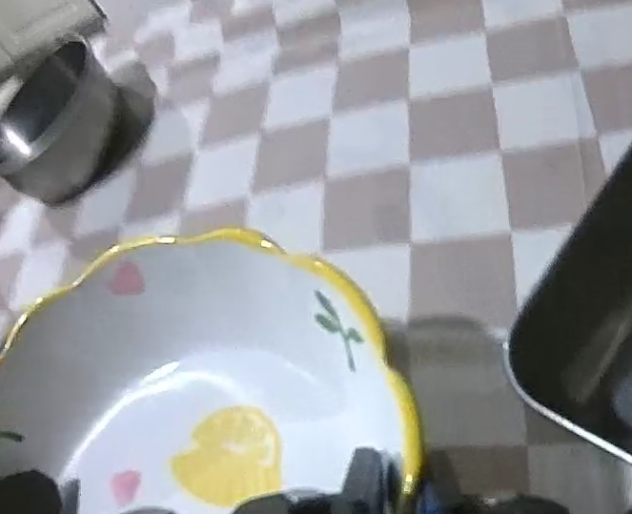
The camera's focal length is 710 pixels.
[INFO] closer to viewer the spot at <473, 79> vs the spot at <563, 407>: spot at <563, 407>
[INFO] closer to viewer the spot at <556, 337> vs the spot at <259, 77>: spot at <556, 337>
[INFO] closer to viewer the spot at <214, 179> vs the spot at <184, 455>: spot at <184, 455>
[INFO] viewer distance to the spot at <66, 169> (centimeters): 37.6
[INFO] the spot at <214, 179> ↔ the spot at <556, 337> distance (centimeters): 20.2
